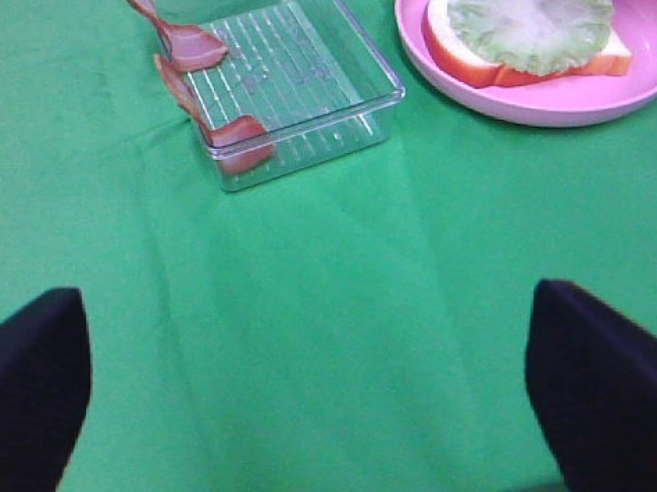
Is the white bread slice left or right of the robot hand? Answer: right
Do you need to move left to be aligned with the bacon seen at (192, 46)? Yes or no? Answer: Yes.
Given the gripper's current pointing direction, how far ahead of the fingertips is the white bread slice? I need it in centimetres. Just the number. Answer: 38.8
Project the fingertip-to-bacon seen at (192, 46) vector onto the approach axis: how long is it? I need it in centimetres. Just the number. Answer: 42.6
